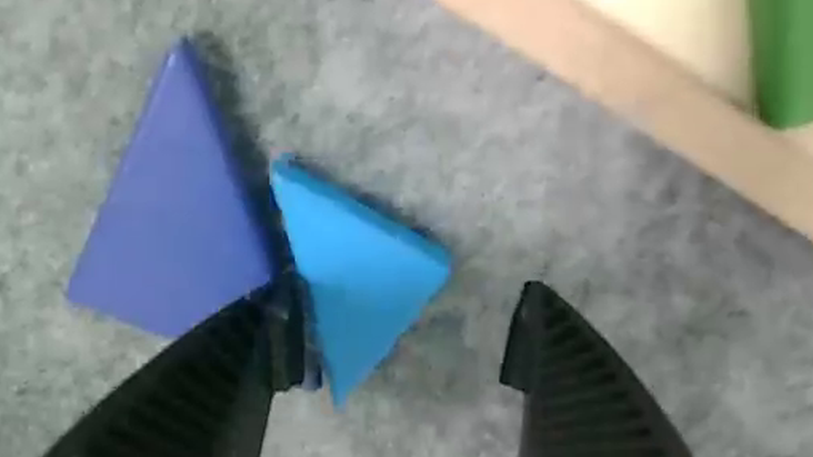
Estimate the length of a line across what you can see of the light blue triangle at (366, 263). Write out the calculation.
True size ≈ 2.3 cm
Edge pixels: (305, 280), (441, 243)
Size in pixels = √((441 - 305)² + (280 - 243)²) = 141 px
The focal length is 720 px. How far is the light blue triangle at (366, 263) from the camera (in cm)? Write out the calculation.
Depth = focal length · true size / size in pixels = 720 · 2.3 / 141 = 11.7 cm
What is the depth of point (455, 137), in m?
0.12
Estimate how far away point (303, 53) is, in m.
0.11
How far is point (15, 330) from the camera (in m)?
0.13
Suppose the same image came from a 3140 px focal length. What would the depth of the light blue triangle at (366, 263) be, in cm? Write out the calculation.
Depth = focal length · true size / size in pixels = 3140 · 2.3 / 141 = 51.2 cm
